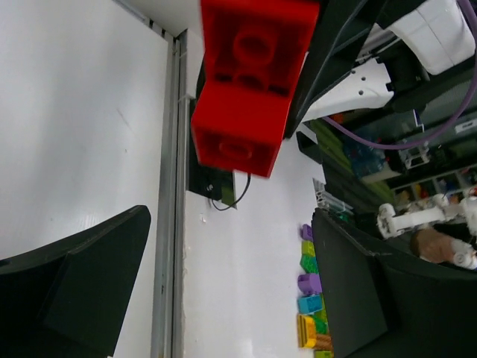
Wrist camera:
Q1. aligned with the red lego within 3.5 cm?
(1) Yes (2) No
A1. 2

